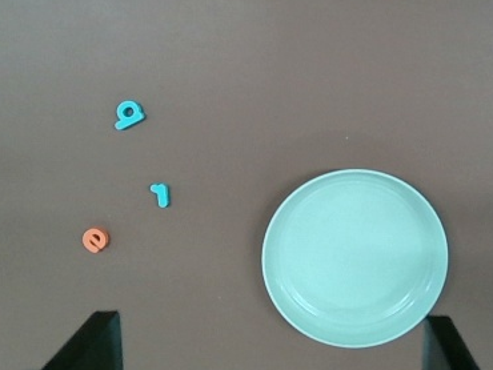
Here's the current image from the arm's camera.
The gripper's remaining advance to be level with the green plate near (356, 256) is 15.5 in.
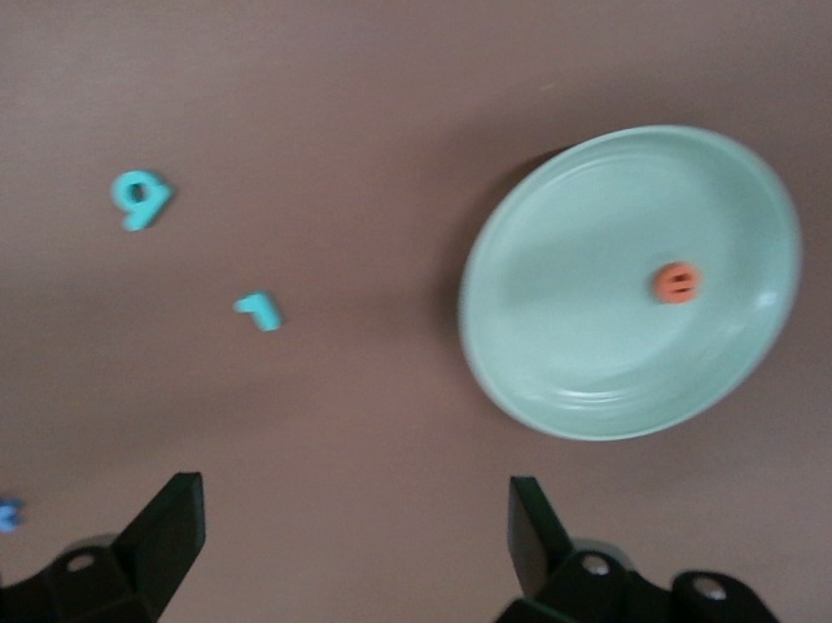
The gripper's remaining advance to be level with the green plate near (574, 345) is 7.1 in.
